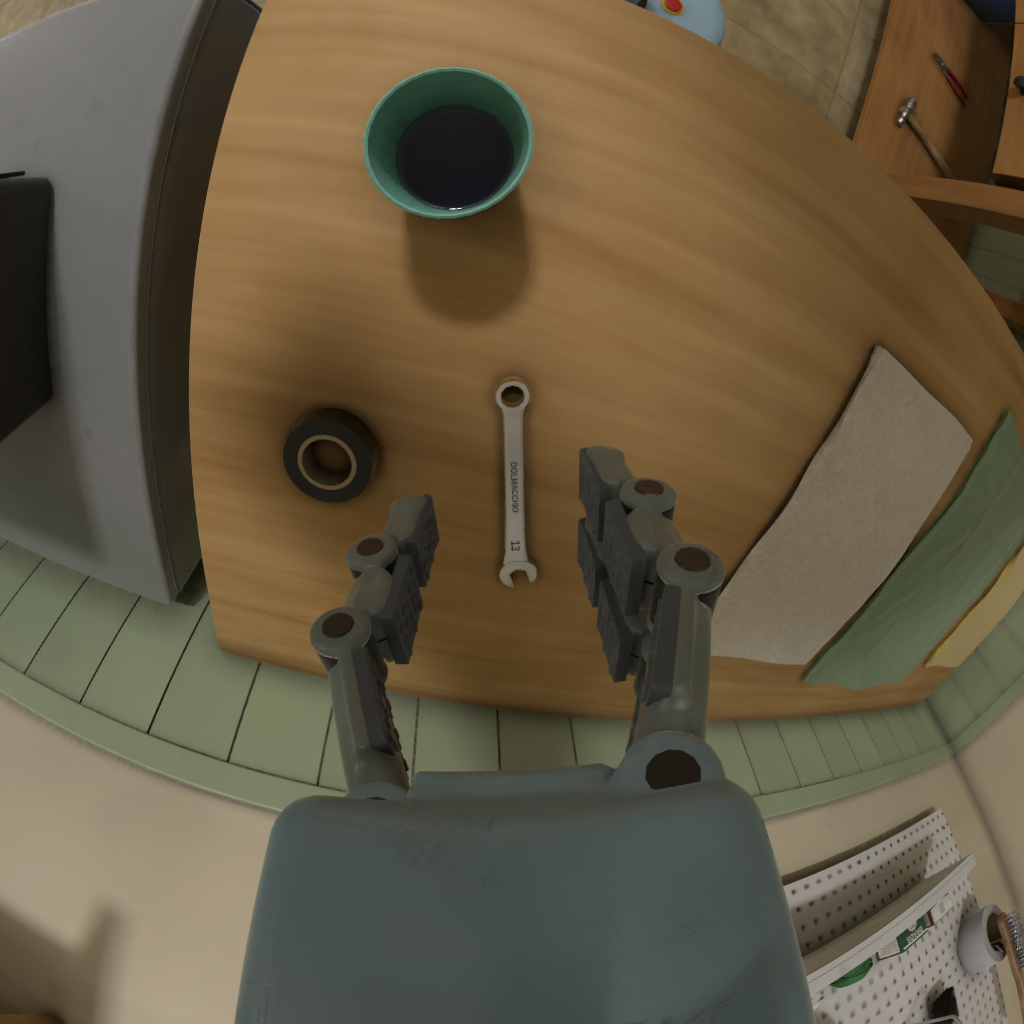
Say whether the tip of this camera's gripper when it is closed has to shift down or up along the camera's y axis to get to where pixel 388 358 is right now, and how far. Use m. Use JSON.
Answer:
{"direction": "up", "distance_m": 0.098}

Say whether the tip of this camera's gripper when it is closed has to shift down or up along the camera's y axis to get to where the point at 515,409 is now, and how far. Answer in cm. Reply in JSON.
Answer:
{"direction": "up", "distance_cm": 6.7}

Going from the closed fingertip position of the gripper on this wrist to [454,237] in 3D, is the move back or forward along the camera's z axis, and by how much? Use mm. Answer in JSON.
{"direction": "forward", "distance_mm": 79}

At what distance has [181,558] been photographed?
407mm

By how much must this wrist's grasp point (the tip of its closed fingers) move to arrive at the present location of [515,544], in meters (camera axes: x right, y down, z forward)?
(0.004, 0.020, 0.199)

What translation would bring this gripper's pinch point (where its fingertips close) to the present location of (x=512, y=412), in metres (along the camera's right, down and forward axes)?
(0.002, -0.066, 0.137)

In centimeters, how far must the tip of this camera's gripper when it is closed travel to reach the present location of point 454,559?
21.9

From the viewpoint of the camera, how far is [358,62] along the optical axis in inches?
6.13

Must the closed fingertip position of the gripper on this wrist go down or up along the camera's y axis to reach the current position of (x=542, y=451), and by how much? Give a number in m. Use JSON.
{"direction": "up", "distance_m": 0.045}

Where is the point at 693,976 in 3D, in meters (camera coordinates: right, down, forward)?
(0.019, 0.047, 0.027)

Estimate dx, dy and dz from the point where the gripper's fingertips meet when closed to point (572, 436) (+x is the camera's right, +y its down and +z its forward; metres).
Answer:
(0.042, -0.055, 0.156)

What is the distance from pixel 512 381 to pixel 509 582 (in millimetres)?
167

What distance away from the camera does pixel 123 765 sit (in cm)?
27.5

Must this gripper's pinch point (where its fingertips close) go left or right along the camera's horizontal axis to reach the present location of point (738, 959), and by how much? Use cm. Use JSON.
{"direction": "right", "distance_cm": 2.5}

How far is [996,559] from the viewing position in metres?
0.432

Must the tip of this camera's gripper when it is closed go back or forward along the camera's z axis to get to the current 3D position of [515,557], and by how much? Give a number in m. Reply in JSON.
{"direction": "forward", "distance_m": 0.207}

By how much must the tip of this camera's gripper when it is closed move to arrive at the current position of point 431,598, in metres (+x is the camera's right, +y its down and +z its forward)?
(-0.067, 0.069, 0.236)

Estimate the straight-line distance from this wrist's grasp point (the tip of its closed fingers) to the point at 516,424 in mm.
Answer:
154
